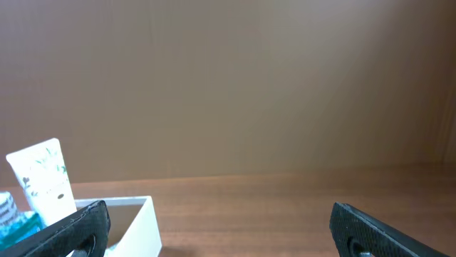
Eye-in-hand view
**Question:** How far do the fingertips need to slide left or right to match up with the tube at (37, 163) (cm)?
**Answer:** Estimate: 28 cm left.

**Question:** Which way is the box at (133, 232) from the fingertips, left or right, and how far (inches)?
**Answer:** Looks like 5 in left.

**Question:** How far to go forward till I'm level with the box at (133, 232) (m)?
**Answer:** Around 0.15 m forward.

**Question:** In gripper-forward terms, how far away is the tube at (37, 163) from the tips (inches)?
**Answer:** 8 in more.

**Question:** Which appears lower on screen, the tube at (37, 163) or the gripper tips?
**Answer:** The gripper tips are lower in the photo.

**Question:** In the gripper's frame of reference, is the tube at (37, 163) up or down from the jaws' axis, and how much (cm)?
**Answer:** Shift 11 cm down.

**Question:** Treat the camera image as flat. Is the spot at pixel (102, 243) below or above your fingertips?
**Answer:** In the camera image, the spot at pixel (102, 243) is below the fingertips.

